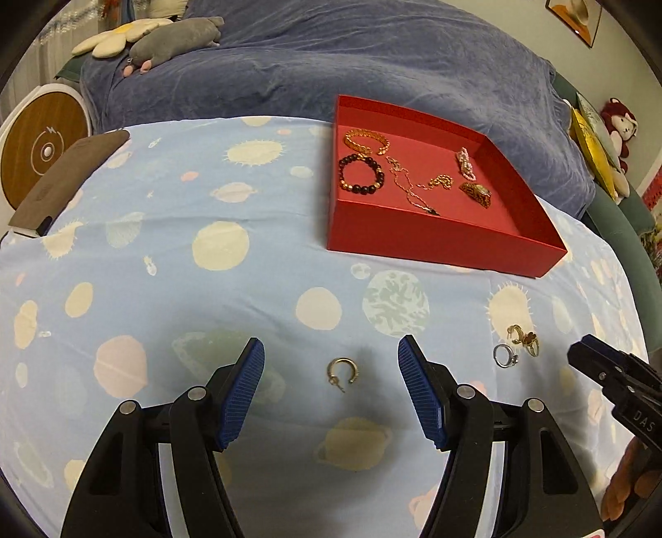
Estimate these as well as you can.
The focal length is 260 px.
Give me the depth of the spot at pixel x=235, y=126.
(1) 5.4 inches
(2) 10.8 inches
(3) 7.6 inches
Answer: 2
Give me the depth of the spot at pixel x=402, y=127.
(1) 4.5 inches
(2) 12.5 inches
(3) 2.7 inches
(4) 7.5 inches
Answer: 2
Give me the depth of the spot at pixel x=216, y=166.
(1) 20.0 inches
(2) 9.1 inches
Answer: 2
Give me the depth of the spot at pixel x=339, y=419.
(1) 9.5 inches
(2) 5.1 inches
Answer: 2
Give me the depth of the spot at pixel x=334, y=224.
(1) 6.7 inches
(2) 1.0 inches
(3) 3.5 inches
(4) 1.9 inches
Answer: 1
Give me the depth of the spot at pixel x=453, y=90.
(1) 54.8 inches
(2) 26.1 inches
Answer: 2
